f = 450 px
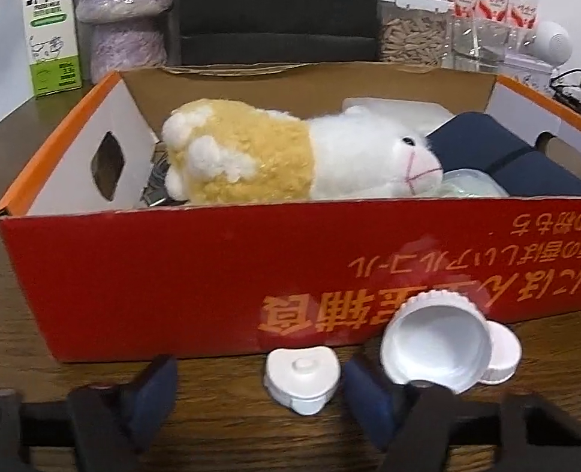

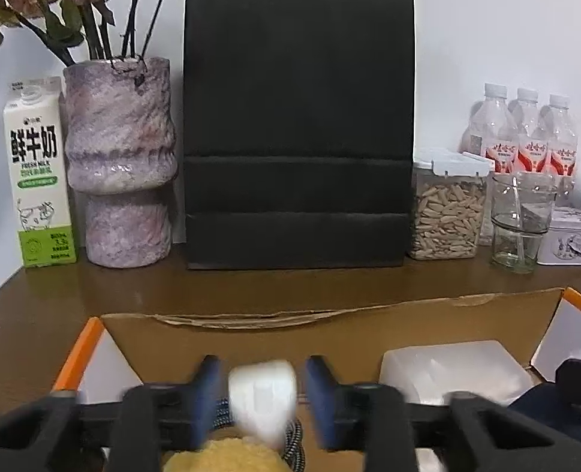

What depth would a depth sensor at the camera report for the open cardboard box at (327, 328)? 27.1 centimetres.
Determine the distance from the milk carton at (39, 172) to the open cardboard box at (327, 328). 40.3 centimetres.
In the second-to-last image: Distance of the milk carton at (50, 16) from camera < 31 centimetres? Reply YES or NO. NO.
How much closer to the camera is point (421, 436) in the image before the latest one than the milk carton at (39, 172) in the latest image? 39.6 centimetres.
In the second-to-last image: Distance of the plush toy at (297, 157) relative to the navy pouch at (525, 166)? 13.6 centimetres.
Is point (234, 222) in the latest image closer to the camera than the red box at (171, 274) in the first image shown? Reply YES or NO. NO.
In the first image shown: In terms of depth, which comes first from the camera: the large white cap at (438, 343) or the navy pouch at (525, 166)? The large white cap.
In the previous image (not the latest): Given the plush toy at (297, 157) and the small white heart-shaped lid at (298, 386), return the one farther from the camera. The plush toy.
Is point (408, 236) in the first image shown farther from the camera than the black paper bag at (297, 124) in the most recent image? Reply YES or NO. NO.
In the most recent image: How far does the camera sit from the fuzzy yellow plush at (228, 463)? 14.5 centimetres.
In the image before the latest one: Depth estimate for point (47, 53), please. 51.8 centimetres.
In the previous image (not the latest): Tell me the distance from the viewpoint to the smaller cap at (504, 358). 16.5 centimetres.
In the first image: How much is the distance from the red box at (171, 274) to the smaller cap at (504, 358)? 13.5 centimetres.
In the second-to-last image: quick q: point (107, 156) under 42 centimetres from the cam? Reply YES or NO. YES.
